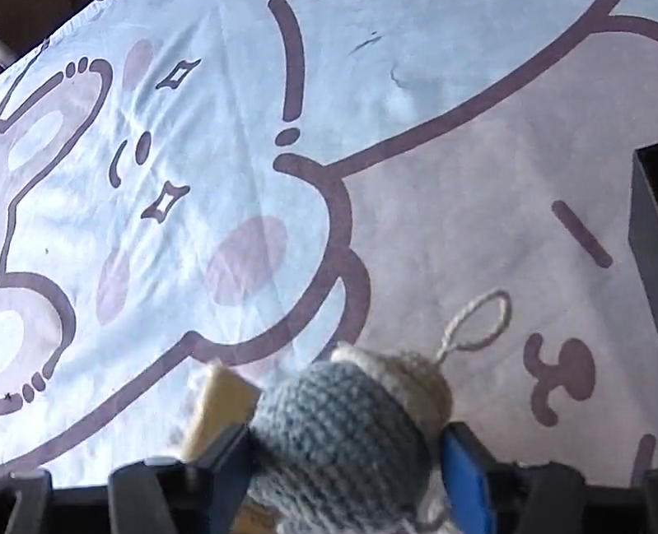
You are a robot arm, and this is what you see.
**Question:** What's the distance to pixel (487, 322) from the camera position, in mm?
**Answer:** 239 mm

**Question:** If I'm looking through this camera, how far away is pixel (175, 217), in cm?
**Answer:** 33.4 cm

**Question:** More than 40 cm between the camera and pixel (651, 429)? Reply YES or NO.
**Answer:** NO

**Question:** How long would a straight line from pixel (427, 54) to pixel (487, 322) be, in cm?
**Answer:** 14.7 cm

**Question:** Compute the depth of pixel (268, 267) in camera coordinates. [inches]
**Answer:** 11.5 in

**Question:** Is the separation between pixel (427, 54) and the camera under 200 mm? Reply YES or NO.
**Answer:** NO

